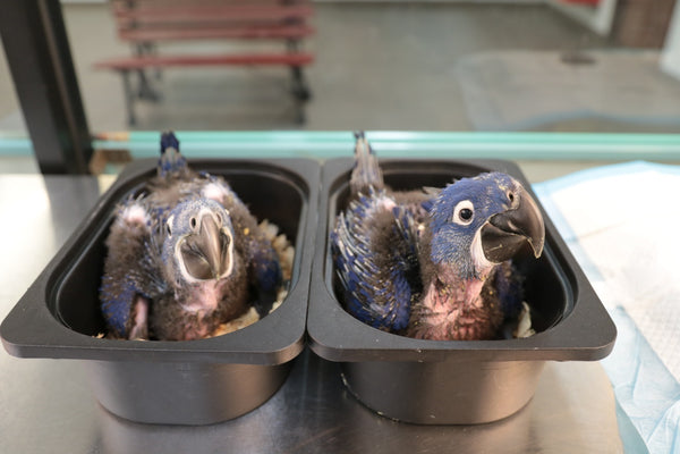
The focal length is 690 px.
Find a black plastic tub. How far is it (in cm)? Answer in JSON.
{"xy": [452, 361], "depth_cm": 35.5}
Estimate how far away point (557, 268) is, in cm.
42.5
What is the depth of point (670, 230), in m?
0.47
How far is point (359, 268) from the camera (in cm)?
40.8
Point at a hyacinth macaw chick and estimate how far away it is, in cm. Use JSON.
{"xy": [434, 252], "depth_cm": 38.9}
